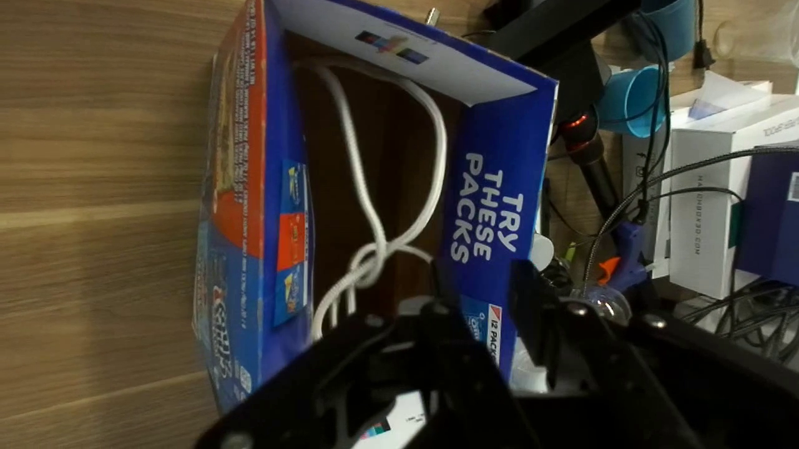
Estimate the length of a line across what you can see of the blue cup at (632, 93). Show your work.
Actual span ≈ 6.7 cm
Opposite edges: (626, 133), (636, 70)
Span in pixels = √((636 − 626)² + (133 − 70)²) = 64 px
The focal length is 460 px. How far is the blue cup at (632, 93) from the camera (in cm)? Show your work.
Distance = focal length × actual span / span in pixels = 460 × 6.7 / 64 = 48.2 cm
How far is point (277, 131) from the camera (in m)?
0.204
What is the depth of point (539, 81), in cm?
25.4
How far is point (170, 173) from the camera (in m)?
0.383
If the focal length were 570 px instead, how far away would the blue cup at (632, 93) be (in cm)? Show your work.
Distance = focal length × actual span / span in pixels = 570 × 6.7 / 64 = 59.7 cm
